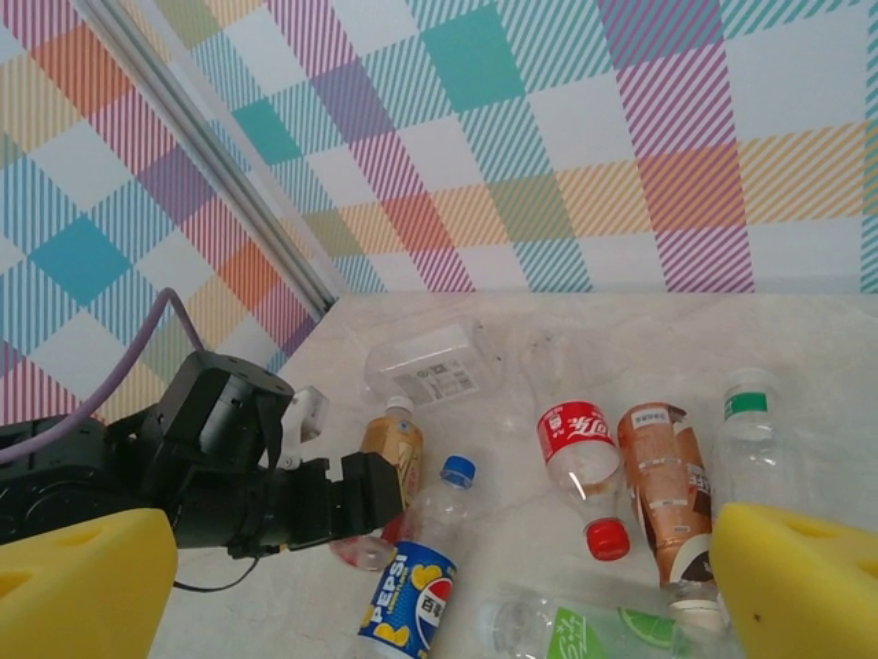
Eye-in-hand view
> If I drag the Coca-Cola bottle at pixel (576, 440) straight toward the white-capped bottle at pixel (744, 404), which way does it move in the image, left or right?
right
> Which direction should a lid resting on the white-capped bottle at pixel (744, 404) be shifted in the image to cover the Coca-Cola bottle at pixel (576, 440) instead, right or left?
left
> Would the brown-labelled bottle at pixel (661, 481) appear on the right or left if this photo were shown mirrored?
left
